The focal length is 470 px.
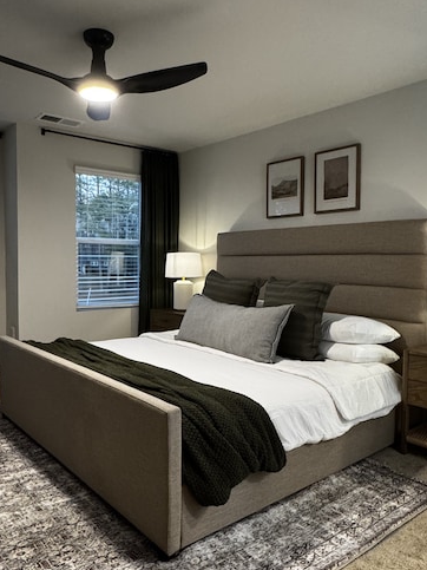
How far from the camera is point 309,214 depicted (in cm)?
430

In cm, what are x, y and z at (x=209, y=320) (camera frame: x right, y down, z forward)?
(-4, 27, 363)

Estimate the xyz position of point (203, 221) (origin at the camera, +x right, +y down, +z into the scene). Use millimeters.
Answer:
(-127, -724, 5409)

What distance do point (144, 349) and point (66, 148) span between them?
256 centimetres

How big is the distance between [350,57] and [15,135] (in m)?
3.14

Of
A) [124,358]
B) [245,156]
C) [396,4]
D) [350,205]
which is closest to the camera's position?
[396,4]

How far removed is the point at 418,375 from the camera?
3.03 metres

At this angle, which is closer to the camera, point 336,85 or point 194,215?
point 336,85

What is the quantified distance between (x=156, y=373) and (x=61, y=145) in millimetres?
3148

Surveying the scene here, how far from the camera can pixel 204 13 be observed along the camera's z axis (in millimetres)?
2546

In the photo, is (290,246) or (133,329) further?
(133,329)

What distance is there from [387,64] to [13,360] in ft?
10.8

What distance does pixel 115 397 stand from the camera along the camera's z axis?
86.5 inches

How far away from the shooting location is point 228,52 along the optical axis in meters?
3.04

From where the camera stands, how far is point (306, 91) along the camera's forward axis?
374 cm

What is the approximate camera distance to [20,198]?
4587 mm

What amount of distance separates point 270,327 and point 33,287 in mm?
2703

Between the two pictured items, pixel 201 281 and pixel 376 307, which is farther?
pixel 201 281

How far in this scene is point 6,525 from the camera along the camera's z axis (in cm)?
214

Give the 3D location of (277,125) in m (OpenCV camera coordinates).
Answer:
(0.60, -1.52, 4.58)

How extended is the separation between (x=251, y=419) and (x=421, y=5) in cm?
227

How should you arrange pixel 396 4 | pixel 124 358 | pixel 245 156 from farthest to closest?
pixel 245 156, pixel 124 358, pixel 396 4

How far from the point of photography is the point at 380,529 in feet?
7.37
